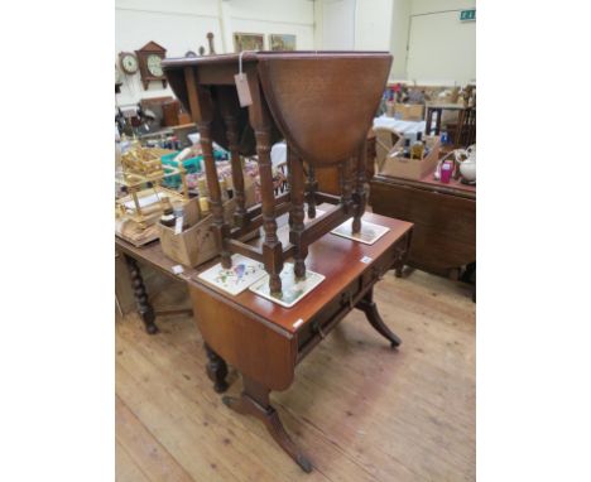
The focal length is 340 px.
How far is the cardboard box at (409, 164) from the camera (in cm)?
212.9
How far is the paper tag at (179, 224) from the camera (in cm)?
134.5
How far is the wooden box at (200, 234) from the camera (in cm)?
135.1
